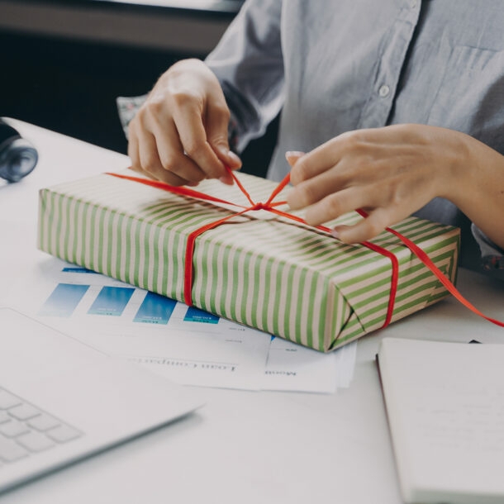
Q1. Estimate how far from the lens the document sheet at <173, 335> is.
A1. 787 millimetres.

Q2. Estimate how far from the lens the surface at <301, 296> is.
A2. 753 millimetres.

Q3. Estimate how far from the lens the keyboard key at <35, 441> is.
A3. 644 millimetres.

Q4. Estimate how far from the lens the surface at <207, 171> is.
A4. 882 millimetres.

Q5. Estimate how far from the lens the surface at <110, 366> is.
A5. 724 millimetres.

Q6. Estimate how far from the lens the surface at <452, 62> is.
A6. 981 millimetres.

